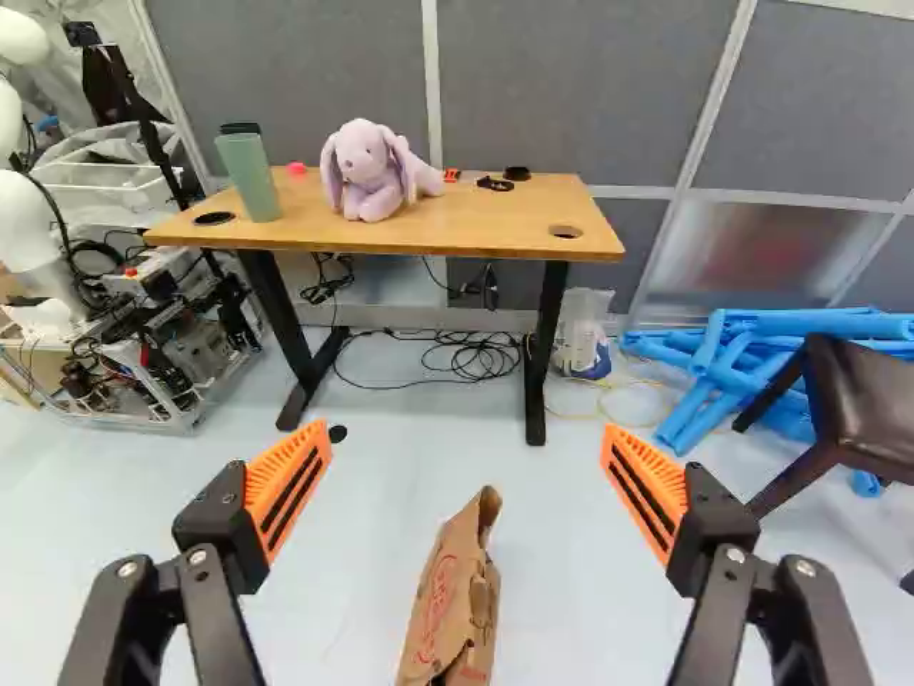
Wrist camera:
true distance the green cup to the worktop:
49 cm
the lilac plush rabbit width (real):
21 cm
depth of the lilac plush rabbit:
74 cm
